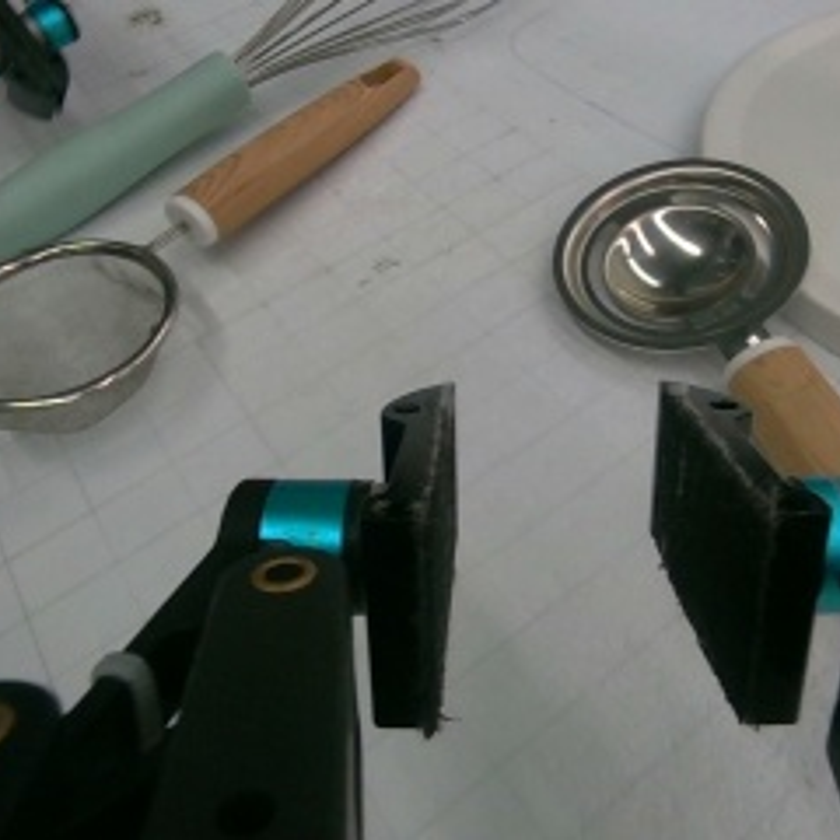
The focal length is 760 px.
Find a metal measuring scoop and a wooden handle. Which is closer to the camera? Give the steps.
Metal measuring scoop: at (684, 243), depth ≈ 22.6 cm
Wooden handle: at (253, 176), depth ≈ 25.1 cm
Depths: 22.6 < 25.1
Closer to the camera: metal measuring scoop
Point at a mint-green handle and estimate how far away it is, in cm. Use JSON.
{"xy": [68, 183], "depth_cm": 27.0}
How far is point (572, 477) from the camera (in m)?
0.196
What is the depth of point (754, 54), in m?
0.287
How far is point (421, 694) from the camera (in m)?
0.080
